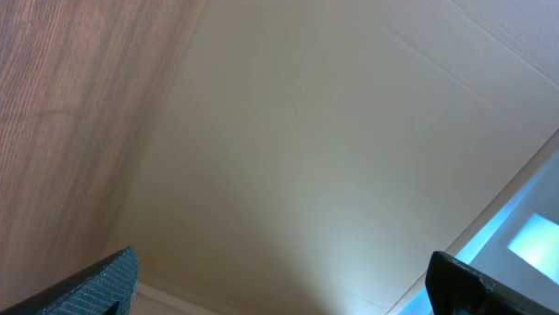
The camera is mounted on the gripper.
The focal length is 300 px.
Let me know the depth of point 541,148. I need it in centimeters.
Around 63.3 centimeters.
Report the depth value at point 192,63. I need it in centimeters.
I'd say 55.6 centimeters.
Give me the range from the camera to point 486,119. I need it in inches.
I'd estimate 23.8 inches.
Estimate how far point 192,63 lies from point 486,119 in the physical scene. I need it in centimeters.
I'd say 59.3 centimeters.
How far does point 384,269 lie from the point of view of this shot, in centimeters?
Approximately 74.4 centimeters.
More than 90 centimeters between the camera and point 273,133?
no
